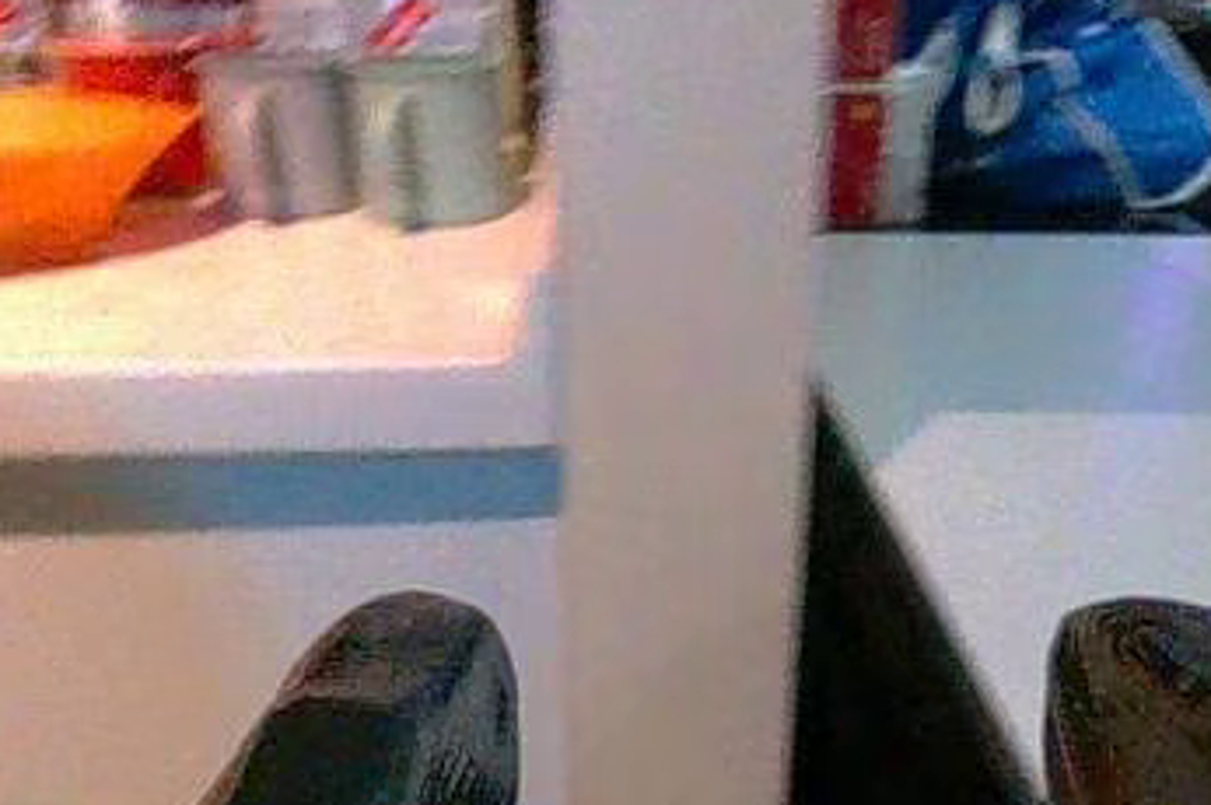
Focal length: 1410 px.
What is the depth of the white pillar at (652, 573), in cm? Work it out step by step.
Actual size ≈ 9.5 cm
Edge pixels: (558, 573), (796, 573)
Size in pixels = 796 - 558 = 238 px
Depth = focal length * actual size / size in pixels = 1410 * 9.5 / 238 = 56.3 cm
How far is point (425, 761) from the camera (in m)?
0.076
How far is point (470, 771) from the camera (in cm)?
8.8
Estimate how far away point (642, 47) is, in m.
0.471
